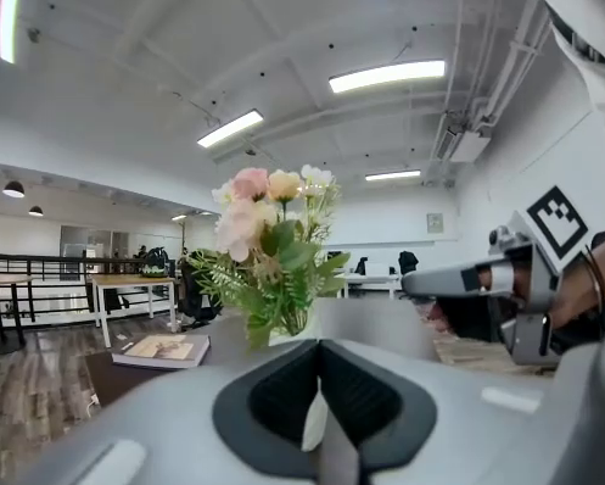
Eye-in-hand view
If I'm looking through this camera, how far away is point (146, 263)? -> about 2.06 meters
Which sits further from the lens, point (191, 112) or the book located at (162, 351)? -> point (191, 112)
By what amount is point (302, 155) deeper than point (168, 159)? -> about 1.00 meters
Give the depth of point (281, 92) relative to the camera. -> about 2.40 meters
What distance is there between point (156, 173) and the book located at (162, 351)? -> about 3.69 meters
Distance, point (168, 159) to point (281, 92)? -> about 2.43 meters
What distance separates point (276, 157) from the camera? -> about 4.08 meters
